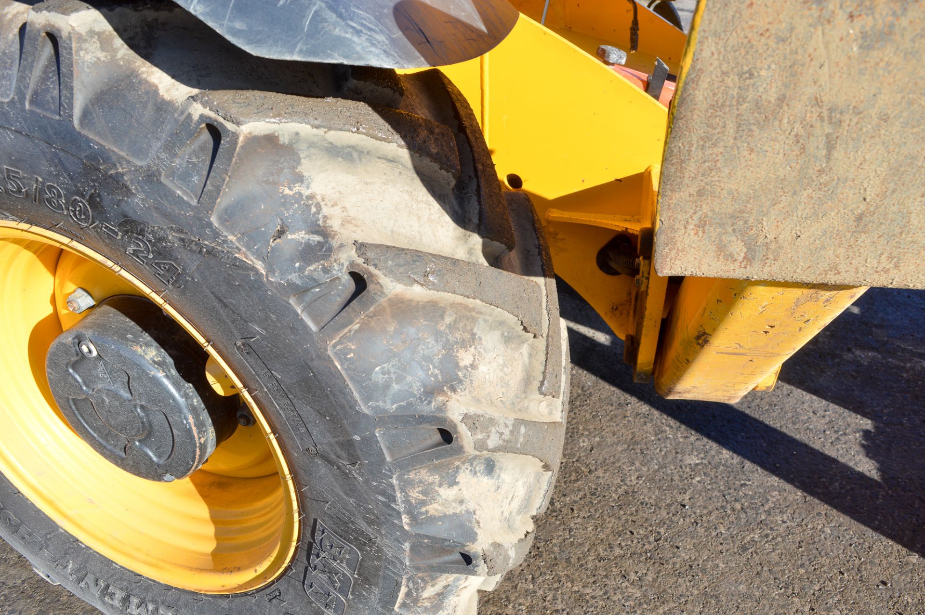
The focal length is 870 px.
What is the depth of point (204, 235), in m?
0.95
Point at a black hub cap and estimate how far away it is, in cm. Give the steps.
Position in the image: (139, 389)
Opposite edges: (75, 326), (206, 458)
Apparent size = sqrt((206 - 75)^2 + (458 - 326)^2) = 186 px
Real size: about 25.0 cm
Depth = focal length * real size / apparent size = 870 * 25.0 / 186 = 116.9 cm
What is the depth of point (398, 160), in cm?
101.4
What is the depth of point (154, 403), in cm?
115.5
